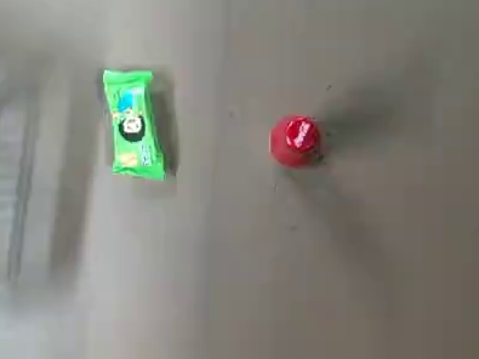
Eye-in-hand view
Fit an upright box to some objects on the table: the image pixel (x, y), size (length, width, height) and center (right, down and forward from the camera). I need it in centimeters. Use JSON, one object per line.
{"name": "red bottle", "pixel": [295, 140], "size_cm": [4.5, 4.2, 14.0], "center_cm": [5.6, -3.7, 49.8]}

